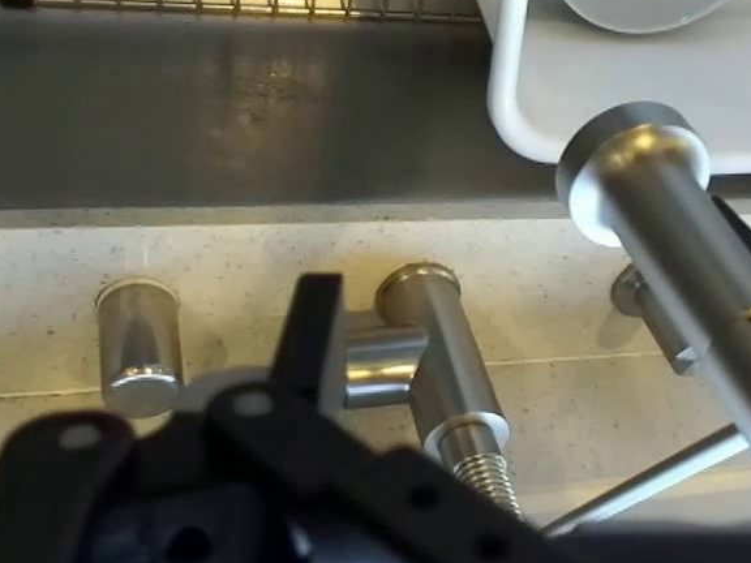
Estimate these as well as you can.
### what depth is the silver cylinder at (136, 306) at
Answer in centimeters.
Somewhere near 52.0 cm.

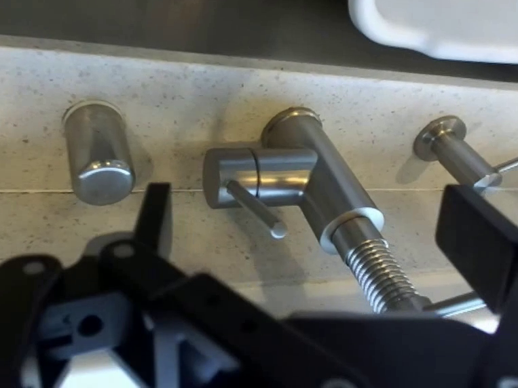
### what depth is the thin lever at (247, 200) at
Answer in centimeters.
Somewhere near 31.4 cm.

